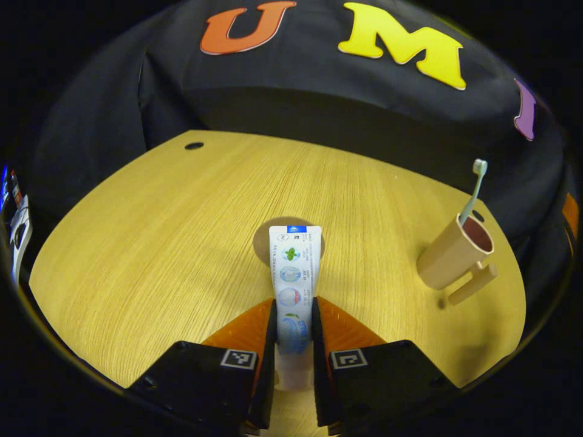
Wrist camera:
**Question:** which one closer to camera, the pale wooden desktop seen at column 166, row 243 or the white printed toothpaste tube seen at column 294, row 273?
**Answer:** Looks like the white printed toothpaste tube.

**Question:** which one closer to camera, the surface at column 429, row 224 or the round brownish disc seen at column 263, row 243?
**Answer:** Looks like the round brownish disc seen at column 263, row 243.

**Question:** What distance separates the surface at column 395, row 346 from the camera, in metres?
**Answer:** 0.061 m from the camera.

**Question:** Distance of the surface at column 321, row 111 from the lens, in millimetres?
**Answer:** It's roughly 437 mm from the lens.

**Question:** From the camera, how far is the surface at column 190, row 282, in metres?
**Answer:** It's 0.184 m away.

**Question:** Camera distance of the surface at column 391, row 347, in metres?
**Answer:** It's about 0.061 m away.

